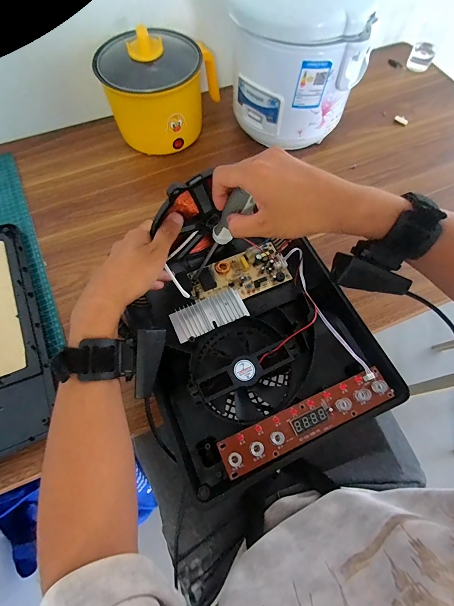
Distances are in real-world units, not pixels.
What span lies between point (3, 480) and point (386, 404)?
46.0cm

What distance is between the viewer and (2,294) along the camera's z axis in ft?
1.408

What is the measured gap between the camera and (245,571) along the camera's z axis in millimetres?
316

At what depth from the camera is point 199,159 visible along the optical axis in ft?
1.838

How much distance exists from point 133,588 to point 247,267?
1.163 feet

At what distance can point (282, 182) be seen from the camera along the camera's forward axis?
0.830ft

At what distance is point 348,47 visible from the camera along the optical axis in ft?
1.399

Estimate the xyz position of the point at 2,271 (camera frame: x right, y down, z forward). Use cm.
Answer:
(-33.5, -4.7, 44.9)

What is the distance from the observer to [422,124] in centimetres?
61.4

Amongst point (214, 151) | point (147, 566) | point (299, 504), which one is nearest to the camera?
point (147, 566)

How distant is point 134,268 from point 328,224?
7.20 inches

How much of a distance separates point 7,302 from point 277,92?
51.3cm

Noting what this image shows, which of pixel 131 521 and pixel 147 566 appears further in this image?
pixel 131 521

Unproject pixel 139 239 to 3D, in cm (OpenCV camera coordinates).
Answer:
(-9.3, -6.7, 31.7)

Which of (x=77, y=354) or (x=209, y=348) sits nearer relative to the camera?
(x=77, y=354)

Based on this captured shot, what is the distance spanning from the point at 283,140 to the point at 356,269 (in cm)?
37.5

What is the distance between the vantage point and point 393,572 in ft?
0.790

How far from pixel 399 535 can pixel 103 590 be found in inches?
9.66

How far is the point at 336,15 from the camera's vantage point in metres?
0.404

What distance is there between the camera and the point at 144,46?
46.1 cm

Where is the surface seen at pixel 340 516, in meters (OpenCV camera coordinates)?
(0.128, 0.242, 0.341)

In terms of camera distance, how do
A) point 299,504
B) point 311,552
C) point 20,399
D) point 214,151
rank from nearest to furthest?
point 311,552, point 20,399, point 299,504, point 214,151

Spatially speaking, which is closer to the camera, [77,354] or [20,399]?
[77,354]
